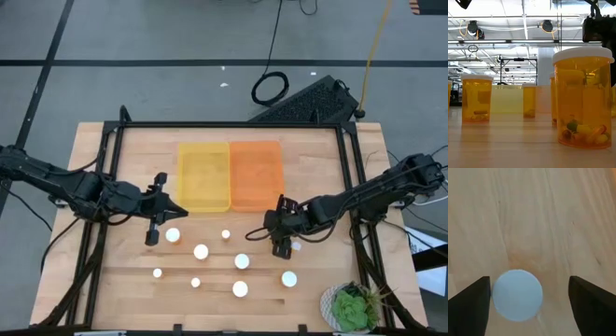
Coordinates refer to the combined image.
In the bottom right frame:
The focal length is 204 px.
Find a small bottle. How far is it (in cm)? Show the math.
Pixel: (518, 294)
Endpoints: (517, 269), (517, 321)
Size in the image = 321 − 269 = 52 px
Real size ≈ 2.8 cm
Distance from the camera = focal length × real size / size in the image = 204 × 2.8 / 52 = 11.0 cm
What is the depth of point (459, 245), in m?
0.170
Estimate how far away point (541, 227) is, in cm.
16.7
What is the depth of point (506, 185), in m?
0.170
